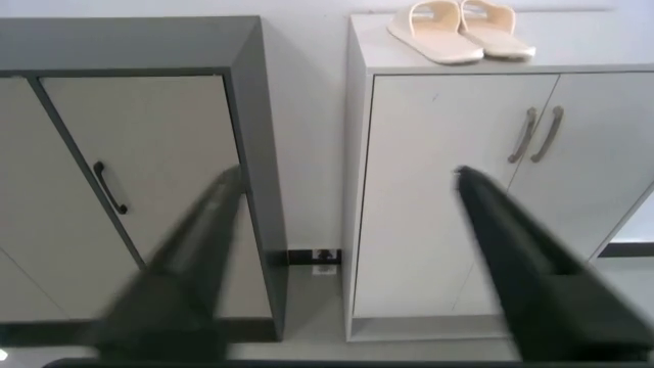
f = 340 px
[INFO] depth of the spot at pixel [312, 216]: 0.970m
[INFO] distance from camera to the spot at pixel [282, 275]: 0.885m
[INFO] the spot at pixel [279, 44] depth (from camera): 0.664m
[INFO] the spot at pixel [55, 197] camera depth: 0.550m
